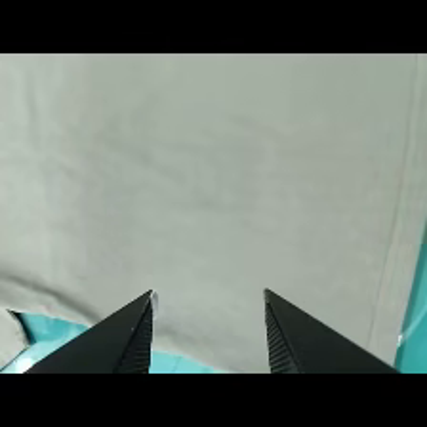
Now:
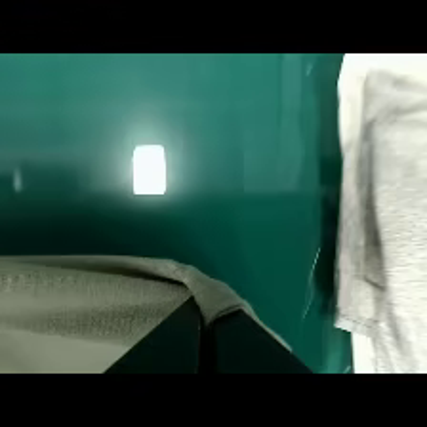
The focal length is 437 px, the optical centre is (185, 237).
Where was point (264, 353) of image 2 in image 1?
on the gripper
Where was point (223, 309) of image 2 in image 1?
on the gripper
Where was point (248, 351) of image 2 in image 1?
on the gripper
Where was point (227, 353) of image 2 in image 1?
on the gripper
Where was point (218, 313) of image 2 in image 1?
on the gripper
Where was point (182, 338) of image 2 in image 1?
on the gripper
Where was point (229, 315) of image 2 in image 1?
on the gripper
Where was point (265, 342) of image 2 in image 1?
on the gripper
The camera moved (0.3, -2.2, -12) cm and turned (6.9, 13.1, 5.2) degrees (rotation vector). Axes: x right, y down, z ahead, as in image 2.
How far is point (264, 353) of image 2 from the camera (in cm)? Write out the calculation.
In image 1: it moves with the camera, so can't triangulate
Depth by eye ≈ 11.2 cm
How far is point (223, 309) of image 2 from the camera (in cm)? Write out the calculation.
In image 1: it moves with the camera, so can't triangulate
Depth by eye ≈ 14.5 cm
